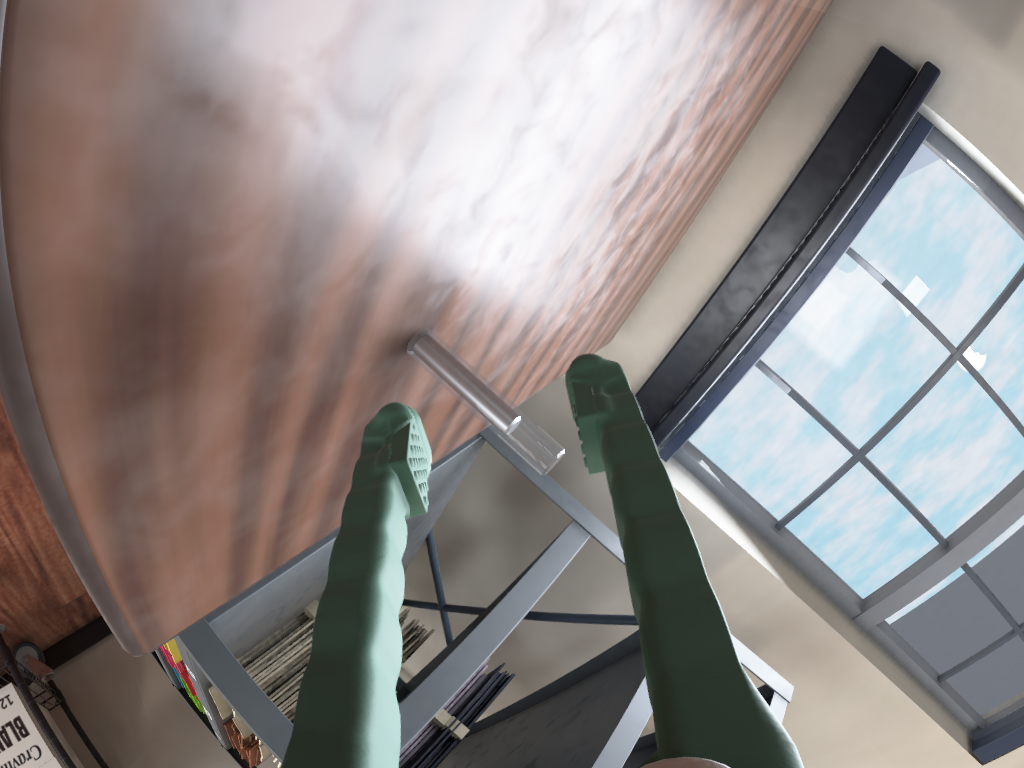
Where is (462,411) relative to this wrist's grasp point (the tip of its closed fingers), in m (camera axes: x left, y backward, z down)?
(0.037, -0.273, 0.013)

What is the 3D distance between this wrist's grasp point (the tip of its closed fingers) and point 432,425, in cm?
24.3

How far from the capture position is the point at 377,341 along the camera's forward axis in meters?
0.252

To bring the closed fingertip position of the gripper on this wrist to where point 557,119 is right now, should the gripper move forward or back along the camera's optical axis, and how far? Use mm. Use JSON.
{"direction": "forward", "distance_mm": 60}

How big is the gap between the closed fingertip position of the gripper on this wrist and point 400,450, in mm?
40

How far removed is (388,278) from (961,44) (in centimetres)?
78.3

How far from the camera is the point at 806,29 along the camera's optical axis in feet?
1.496

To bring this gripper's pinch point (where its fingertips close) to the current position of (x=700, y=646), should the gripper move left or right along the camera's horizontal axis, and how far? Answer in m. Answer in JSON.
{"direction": "right", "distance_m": 0.030}

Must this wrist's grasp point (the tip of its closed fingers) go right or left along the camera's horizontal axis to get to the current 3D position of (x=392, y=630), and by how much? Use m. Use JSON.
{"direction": "left", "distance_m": 0.017}

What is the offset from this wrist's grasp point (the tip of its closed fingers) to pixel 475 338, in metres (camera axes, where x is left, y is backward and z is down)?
(0.019, -0.180, -0.041)

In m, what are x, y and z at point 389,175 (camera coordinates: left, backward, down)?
(0.044, -0.175, -0.074)

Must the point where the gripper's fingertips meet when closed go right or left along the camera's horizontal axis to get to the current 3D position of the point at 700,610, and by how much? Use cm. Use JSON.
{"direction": "right", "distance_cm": 3.2}

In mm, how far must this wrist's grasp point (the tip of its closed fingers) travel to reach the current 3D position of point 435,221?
97

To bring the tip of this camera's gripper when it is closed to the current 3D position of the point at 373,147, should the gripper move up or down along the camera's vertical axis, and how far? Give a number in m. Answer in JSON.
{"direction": "up", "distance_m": 0.088}

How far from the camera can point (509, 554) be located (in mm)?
1195

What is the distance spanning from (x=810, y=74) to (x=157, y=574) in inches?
33.51

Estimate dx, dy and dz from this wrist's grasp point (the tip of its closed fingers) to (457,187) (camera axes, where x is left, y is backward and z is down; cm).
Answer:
(1.8, -4.0, -9.4)

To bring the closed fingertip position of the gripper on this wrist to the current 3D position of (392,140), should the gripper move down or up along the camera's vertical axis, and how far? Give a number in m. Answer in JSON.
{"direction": "up", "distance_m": 0.093}

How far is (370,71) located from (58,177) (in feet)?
0.300

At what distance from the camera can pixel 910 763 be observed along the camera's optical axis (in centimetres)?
75.2
